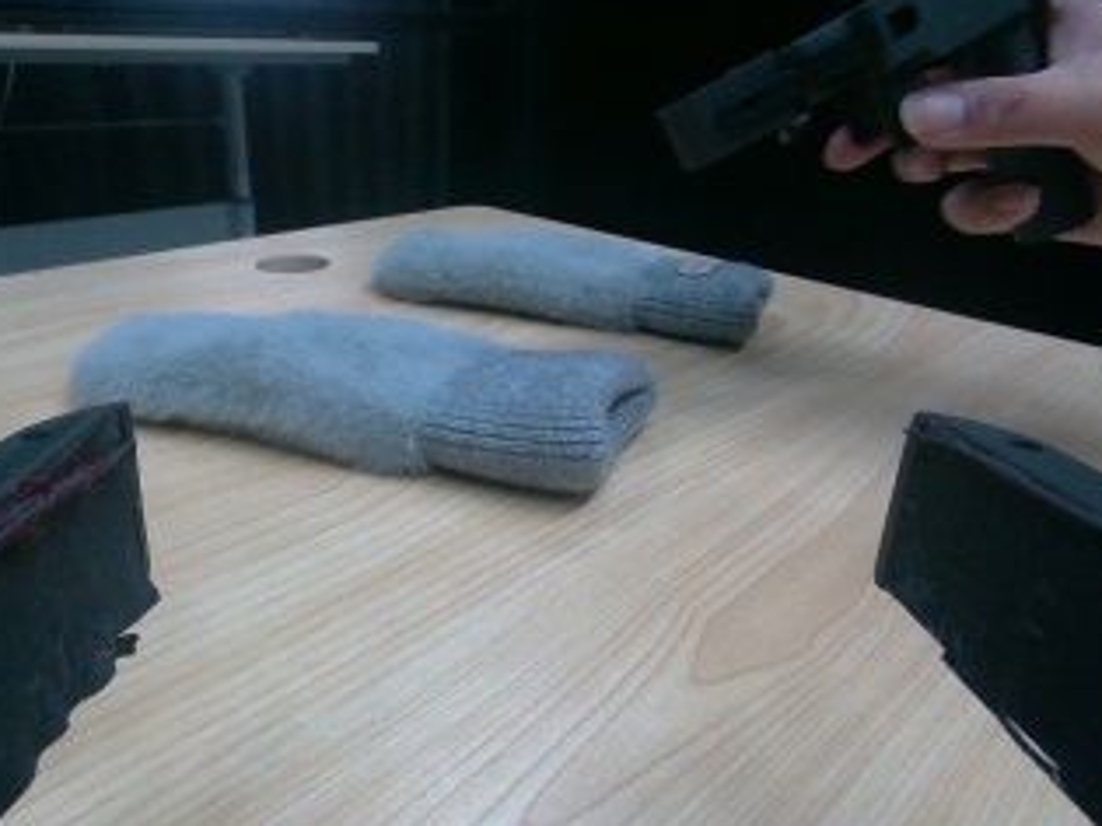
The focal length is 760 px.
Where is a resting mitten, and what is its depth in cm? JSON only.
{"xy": [393, 397], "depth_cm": 26.7}
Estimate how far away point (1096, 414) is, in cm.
31.9
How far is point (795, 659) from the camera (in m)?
0.186
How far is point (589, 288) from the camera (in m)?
0.399
